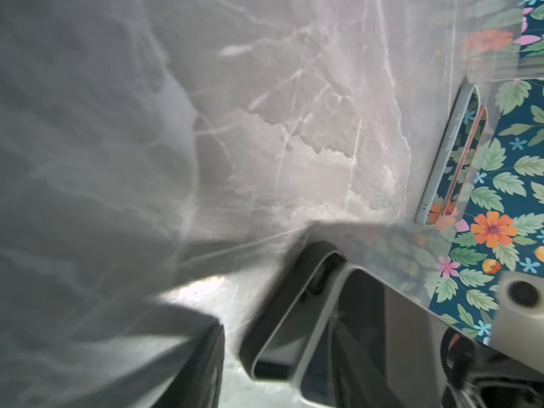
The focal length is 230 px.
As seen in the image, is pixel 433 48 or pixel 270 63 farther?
pixel 433 48

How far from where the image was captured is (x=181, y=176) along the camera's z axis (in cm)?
6.8

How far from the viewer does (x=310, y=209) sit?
11.6cm

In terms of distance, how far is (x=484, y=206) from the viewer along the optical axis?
588mm

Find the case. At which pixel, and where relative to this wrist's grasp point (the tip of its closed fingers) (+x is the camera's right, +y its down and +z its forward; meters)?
[276,310], offset (0.000, -0.003, 0.018)

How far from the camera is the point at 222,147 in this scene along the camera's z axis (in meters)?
0.074

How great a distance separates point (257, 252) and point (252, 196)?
2.4cm

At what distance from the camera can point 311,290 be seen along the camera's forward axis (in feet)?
0.384

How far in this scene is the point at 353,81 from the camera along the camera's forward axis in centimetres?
11.1

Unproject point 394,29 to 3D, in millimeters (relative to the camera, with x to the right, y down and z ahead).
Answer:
(68, -90, 124)

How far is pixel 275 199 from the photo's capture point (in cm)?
9.7

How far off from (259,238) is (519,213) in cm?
76.3

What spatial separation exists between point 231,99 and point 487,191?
0.780 m

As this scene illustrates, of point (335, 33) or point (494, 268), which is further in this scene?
point (494, 268)

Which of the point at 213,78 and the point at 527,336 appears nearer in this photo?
the point at 213,78

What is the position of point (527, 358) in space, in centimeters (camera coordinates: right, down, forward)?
(20.7, 11.7, 17.5)

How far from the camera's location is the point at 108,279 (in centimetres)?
6.3

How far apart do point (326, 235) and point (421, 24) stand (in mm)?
140
